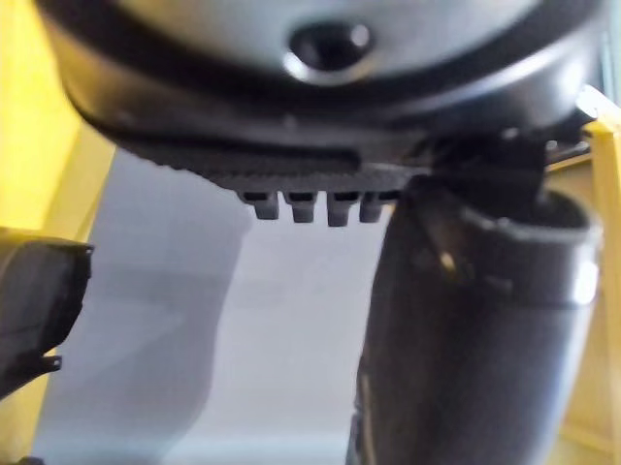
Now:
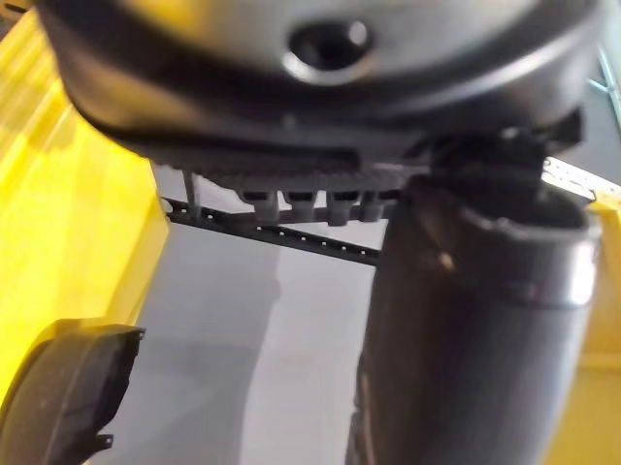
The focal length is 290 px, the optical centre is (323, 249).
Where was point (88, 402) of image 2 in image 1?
[15, 317]
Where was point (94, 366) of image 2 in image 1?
[18, 275]
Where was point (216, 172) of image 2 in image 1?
on the gripper
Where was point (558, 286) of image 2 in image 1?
moved
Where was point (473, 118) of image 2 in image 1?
on the gripper
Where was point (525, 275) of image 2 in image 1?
on the gripper
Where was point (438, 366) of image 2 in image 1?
on the gripper
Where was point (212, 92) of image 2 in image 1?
on the gripper
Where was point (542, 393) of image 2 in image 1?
moved
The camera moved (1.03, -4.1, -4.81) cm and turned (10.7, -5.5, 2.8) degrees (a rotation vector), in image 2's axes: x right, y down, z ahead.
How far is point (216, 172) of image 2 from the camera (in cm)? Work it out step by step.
Same point in image 1: it moves with the camera, so can't triangulate
Estimated depth ≈ 6.2 cm
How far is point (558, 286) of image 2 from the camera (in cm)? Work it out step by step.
Same point in image 1: it moved, so can't triangulate
Estimated depth ≈ 4.4 cm
